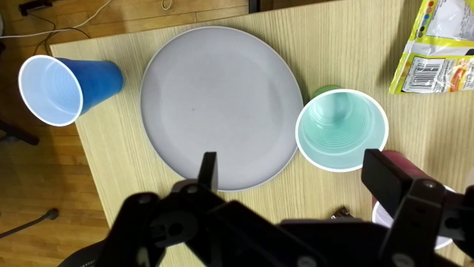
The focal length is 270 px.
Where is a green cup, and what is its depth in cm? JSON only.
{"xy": [343, 121], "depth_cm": 38.7}
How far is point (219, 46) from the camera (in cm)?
39.5
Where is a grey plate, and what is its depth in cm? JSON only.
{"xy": [223, 101], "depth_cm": 42.4}
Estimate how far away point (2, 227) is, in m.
1.998
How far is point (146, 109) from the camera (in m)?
0.450
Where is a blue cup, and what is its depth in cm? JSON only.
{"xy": [64, 84], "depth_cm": 39.2}
